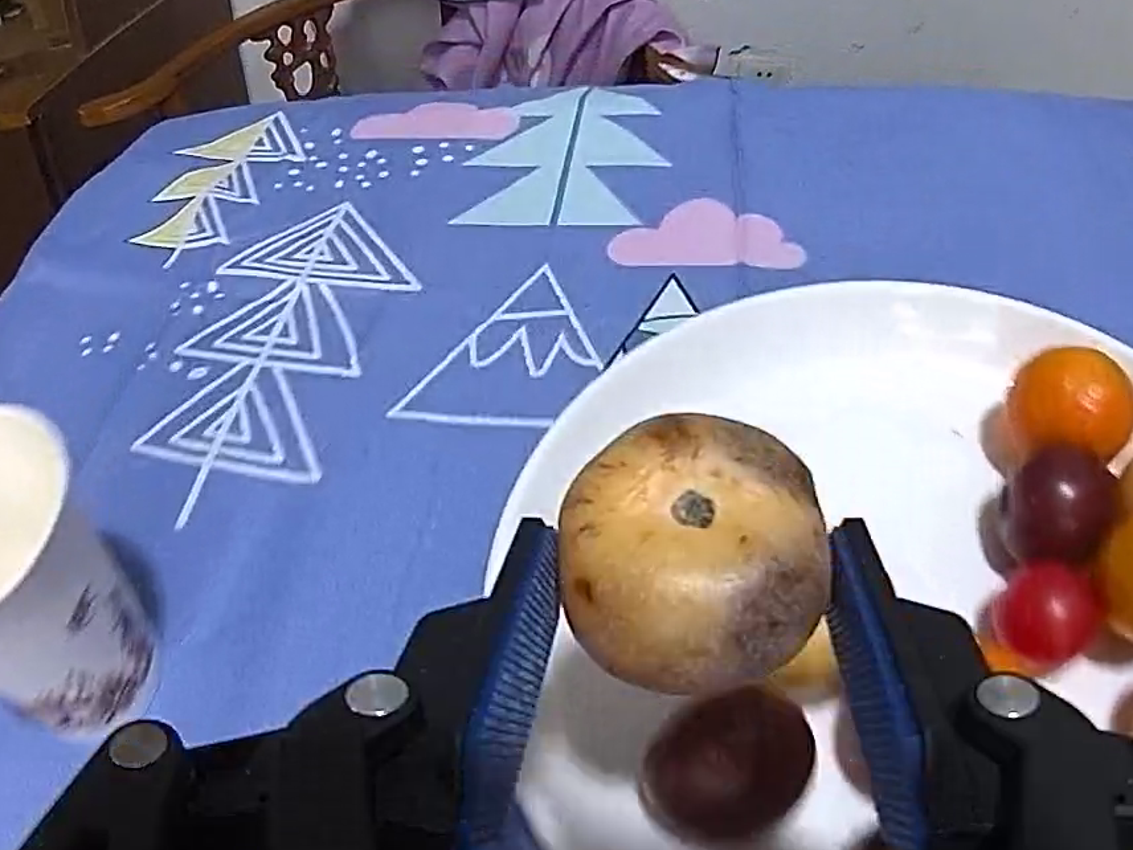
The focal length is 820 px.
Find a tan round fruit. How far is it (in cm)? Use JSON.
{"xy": [698, 577], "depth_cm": 10.7}
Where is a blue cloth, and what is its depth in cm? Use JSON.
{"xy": [359, 297], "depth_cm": 33.1}
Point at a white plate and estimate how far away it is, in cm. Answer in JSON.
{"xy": [882, 380], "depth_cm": 28.8}
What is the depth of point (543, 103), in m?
0.451
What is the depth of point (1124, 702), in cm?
19.9
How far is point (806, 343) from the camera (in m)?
0.285
